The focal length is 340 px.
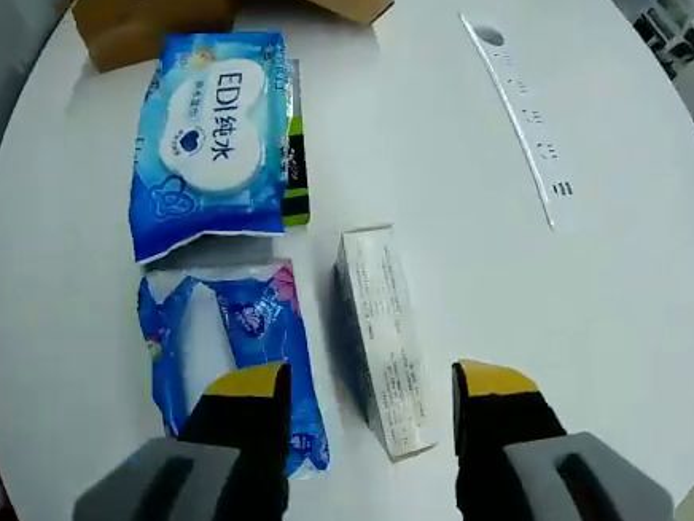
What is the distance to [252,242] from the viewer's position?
222mm

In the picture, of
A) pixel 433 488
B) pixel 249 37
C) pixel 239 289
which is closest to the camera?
pixel 239 289

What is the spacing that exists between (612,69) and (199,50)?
586 mm

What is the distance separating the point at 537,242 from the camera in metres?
0.248

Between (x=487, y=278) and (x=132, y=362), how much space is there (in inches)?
10.37

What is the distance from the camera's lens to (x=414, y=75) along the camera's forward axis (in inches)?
10.87

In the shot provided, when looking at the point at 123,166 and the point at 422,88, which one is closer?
the point at 123,166

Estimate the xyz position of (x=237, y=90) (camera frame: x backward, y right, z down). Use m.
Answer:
(-0.205, -0.079, -0.117)

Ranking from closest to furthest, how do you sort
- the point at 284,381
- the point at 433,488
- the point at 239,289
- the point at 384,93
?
1. the point at 284,381
2. the point at 239,289
3. the point at 433,488
4. the point at 384,93

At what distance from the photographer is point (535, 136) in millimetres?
277

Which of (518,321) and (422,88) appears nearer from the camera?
(518,321)

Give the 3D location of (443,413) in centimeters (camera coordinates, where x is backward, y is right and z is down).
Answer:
(-20.7, 6.3, 10.7)

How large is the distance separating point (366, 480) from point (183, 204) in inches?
8.36

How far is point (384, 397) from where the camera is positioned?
149mm

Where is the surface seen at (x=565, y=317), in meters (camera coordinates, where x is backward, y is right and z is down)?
(-0.235, 0.180, 0.054)

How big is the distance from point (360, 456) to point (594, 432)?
0.212 meters

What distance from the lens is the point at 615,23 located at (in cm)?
42.0

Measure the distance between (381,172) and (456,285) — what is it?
10.1 centimetres

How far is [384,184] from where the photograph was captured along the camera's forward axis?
24.4cm

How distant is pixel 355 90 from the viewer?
263 mm

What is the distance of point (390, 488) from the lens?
19.0 centimetres
